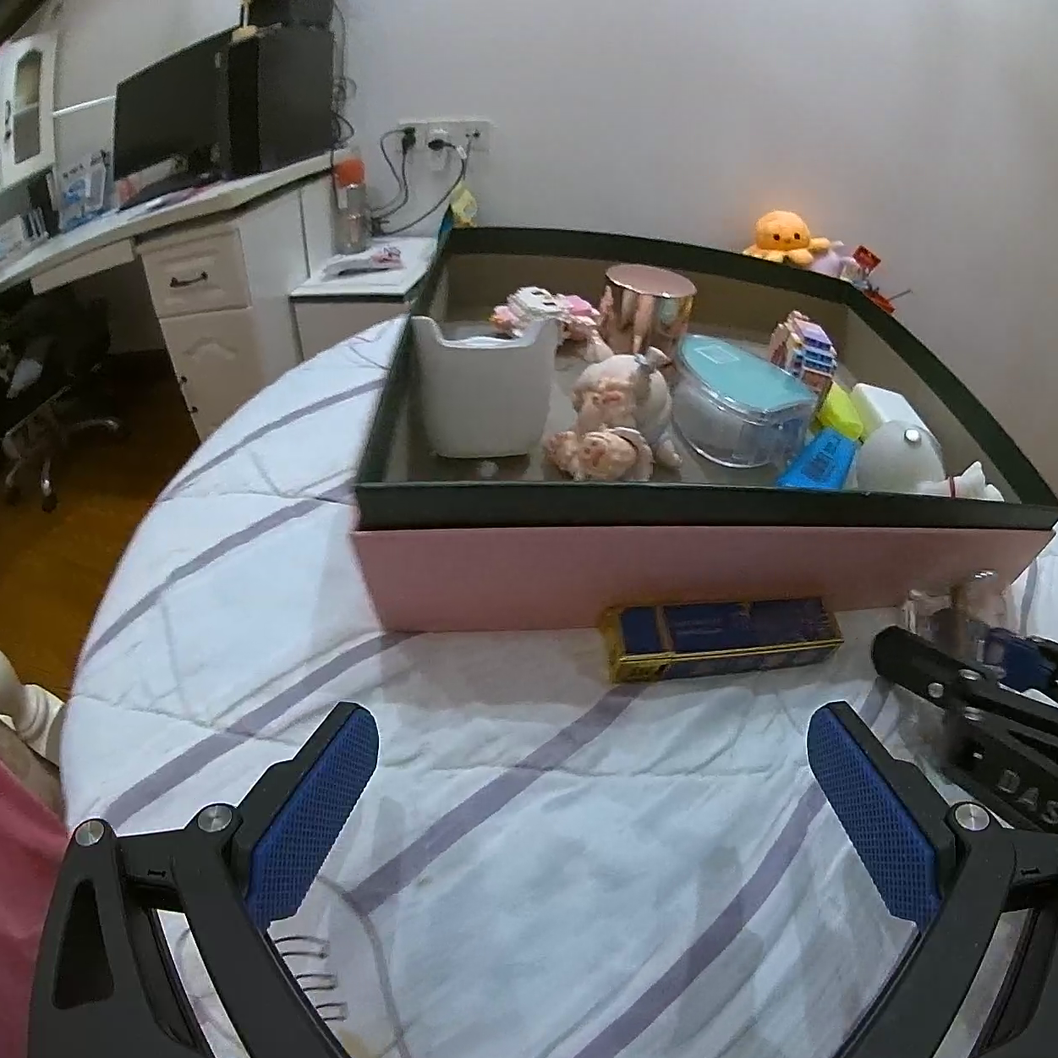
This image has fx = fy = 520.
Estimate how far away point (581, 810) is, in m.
0.13
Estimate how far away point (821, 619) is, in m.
0.16
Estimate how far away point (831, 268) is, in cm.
100.7
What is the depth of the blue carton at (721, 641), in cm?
16.6
